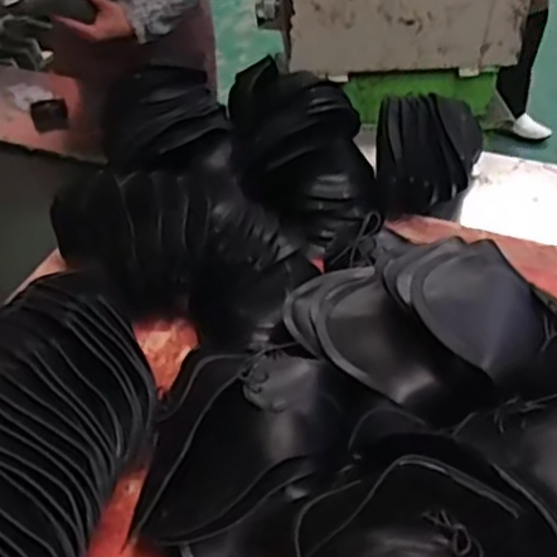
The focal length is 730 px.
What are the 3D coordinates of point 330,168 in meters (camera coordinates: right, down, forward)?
(0.078, -0.164, 1.091)

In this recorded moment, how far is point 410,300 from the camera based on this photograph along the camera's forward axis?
728mm

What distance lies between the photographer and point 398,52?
140.1 cm

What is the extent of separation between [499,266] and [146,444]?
417mm

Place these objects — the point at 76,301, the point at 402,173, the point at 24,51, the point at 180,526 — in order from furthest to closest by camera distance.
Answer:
the point at 24,51 → the point at 402,173 → the point at 76,301 → the point at 180,526

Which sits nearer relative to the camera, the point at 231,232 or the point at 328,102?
the point at 231,232

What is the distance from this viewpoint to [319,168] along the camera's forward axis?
3.521ft

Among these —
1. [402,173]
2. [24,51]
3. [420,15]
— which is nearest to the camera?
[402,173]

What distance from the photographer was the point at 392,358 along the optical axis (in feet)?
2.48

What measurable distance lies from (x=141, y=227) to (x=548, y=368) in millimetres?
486

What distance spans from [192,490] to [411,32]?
1.01 metres

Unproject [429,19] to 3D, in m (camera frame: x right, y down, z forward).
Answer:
(0.281, -0.484, 1.362)

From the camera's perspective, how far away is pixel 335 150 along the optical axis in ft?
3.62

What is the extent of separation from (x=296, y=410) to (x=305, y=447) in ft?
0.13

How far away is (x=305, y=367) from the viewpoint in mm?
759

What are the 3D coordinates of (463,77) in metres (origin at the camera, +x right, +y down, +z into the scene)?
(0.364, -0.396, 1.434)

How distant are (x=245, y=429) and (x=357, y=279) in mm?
230

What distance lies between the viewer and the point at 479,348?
718mm

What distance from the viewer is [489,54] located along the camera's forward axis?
1.40 m

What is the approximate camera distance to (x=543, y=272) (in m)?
1.07

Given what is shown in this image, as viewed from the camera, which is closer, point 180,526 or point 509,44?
point 180,526

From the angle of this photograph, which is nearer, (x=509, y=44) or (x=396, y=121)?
(x=396, y=121)

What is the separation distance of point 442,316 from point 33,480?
1.338ft
